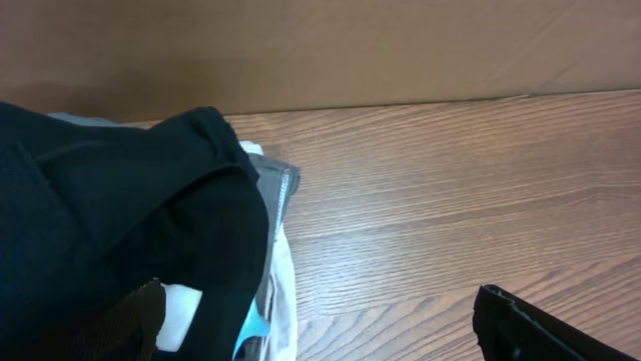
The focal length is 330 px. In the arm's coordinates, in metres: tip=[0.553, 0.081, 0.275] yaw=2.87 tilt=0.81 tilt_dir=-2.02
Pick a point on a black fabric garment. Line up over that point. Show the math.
Black fabric garment: pixel (132, 207)
Spot straight below the gripper: (274, 296)
Gap right in the image ≈ -0.081 m
Gap up in the image ≈ 0.040 m
Image right, in the arm's axes = (cos(yaw), sin(yaw)) = (cos(2.87), sin(2.87)) = (-0.963, 0.268)
Image up, in the arm's axes = (-sin(yaw), cos(yaw)) = (-0.268, -0.963)
Move = gap right × image right + gap up × image up = -0.081 × (-0.963, 0.268) + 0.040 × (-0.268, -0.963) = (0.067, -0.060) m
New position = tip + move = (0.553, 0.081) + (0.067, -0.060) = (0.620, 0.021) m
Distance to move = √(0.067² + (-0.060)²) = 0.090 m
Lined up before the move (within 0.02 m)? 0.090 ≥ 0.02, so no
